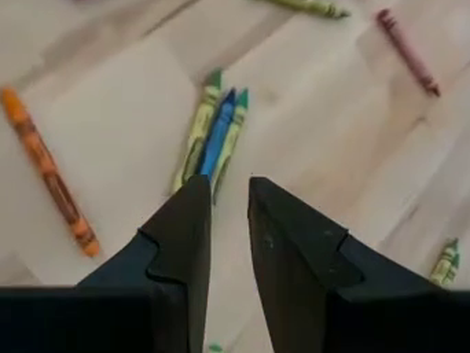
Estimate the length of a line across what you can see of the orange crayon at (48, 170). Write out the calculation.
Real span ≈ 9.1 cm
Endpoints: (3, 88), (94, 254)
Apparent span = √((94 - 3)² + (254 - 88)²) = 189 px
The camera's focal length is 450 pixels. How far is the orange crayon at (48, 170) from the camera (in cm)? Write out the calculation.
Distance from the camera = focal length × real span / apparent span = 450 × 9.1 / 189 = 21.7 cm
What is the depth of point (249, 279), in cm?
26.9
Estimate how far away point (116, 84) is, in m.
0.236
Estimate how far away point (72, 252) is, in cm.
21.8
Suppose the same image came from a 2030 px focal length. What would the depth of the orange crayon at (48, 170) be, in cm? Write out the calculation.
Distance from the camera = focal length × real span / apparent span = 2030 × 9.1 / 189 = 97.7 cm
